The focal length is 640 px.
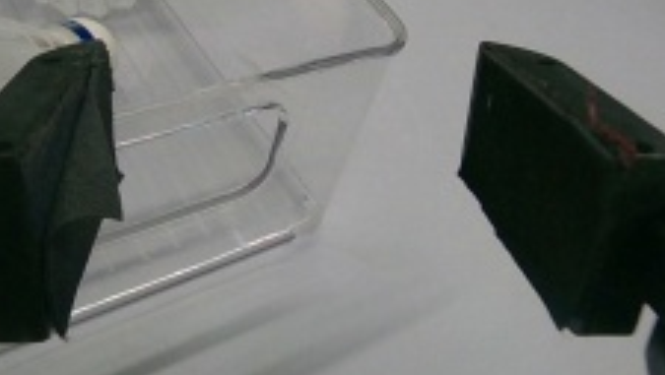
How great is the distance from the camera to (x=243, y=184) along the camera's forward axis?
0.537 ft

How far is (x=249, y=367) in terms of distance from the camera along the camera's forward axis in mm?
174

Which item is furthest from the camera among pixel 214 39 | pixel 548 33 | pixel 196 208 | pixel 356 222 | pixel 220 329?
pixel 548 33

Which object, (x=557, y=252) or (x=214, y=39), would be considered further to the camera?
(x=214, y=39)

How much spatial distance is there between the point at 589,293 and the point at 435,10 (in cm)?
26.2

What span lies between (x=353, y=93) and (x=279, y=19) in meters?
0.059

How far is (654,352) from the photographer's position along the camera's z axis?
3.20 inches

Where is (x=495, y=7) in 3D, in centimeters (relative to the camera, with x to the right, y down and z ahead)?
(8.6, -9.7, 34.6)

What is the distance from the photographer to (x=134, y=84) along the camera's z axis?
0.755ft

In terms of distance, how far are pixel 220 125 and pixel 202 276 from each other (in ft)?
0.205

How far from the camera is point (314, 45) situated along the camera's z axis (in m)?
0.193

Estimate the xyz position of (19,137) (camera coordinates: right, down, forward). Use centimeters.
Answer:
(-3.8, -0.6, 7.3)

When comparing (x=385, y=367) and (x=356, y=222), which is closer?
(x=385, y=367)

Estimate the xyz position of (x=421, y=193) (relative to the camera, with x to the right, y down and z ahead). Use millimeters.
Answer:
(31, 2, 237)

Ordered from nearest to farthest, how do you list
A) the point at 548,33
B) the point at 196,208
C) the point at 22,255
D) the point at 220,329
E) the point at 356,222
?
the point at 22,255
the point at 196,208
the point at 220,329
the point at 356,222
the point at 548,33

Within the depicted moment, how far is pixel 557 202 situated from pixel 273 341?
110 millimetres

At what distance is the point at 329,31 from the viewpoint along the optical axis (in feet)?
0.606

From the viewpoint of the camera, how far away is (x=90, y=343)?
0.164m

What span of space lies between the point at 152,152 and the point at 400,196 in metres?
0.118

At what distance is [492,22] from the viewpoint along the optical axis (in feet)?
1.097

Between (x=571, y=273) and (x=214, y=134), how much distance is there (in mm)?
81

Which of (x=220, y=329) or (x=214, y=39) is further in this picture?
(x=214, y=39)

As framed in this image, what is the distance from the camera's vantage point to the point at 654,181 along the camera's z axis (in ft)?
0.266
